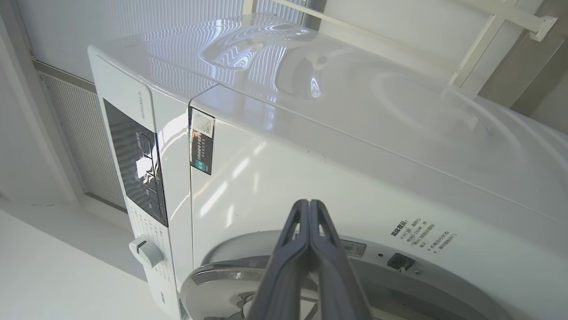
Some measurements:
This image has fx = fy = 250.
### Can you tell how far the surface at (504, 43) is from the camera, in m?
Maybe 0.815 meters.

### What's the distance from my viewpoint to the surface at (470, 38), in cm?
The surface at (470, 38) sits about 79.9 centimeters away.

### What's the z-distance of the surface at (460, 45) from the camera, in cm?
Approximately 80.5 centimeters.

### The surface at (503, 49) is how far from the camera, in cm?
About 82.9 centimeters.

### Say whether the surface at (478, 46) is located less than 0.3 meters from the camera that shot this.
no

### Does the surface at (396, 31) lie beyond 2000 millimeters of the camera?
no

